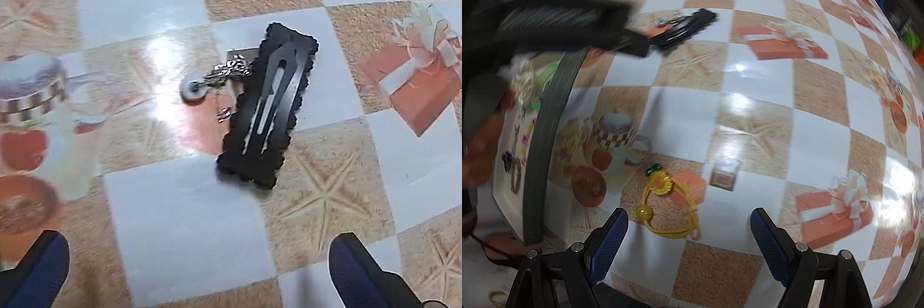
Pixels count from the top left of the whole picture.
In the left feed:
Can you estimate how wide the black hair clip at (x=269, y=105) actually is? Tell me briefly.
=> About 28 millimeters across.
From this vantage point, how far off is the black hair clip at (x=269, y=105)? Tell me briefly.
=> Around 162 millimeters.
